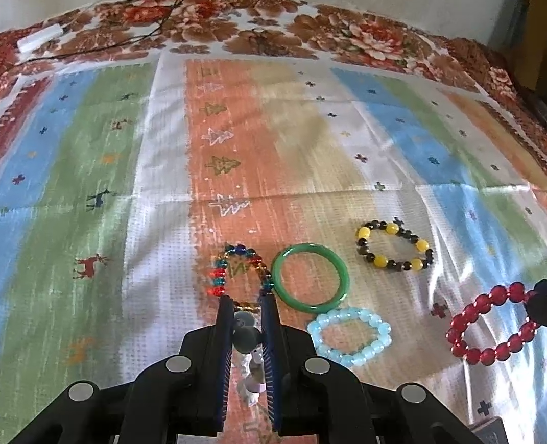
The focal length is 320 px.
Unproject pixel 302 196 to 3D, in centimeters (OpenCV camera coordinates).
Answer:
(3.3, -2.8, 35.1)

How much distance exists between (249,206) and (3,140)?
1.361 ft

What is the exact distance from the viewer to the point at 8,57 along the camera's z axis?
1.707 ft

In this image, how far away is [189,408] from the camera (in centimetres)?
6.4

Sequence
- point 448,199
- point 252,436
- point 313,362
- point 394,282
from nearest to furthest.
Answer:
point 313,362
point 252,436
point 394,282
point 448,199

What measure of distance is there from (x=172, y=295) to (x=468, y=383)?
281 mm

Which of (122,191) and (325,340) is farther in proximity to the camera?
(122,191)

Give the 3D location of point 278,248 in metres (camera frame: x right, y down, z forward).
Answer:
(0.005, 0.026, 0.300)

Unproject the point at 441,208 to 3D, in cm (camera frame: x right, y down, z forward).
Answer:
(22.3, -1.8, 37.5)

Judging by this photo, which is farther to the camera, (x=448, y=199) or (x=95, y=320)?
(x=448, y=199)

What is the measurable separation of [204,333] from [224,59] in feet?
2.047

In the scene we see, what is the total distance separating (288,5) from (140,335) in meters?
0.931

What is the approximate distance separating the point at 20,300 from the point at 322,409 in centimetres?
27.9

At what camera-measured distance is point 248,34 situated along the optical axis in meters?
0.695

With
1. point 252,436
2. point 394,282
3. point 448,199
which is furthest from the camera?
point 448,199

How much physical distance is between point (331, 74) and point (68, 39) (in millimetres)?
682

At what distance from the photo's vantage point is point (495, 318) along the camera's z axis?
0.908 feet

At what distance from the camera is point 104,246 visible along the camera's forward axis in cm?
26.4

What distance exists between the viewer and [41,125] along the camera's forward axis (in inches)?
14.90

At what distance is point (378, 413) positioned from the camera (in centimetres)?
6.3

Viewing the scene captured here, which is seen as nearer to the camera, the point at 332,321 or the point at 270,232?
the point at 332,321

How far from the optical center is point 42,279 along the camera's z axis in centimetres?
22.7

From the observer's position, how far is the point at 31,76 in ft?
1.588
